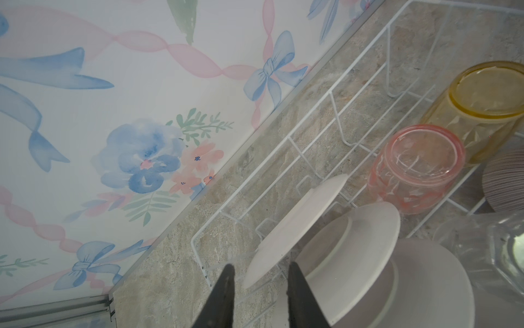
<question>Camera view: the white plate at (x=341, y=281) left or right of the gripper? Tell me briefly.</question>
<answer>Right, that's it.</answer>
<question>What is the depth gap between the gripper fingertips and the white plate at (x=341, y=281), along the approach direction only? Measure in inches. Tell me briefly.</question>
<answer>1.1 inches in the pointing direction.</answer>
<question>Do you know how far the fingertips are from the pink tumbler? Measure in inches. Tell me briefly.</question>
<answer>Roughly 7.8 inches.</answer>
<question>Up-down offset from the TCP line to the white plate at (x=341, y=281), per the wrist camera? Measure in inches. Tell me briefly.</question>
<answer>About 1.9 inches down.</answer>
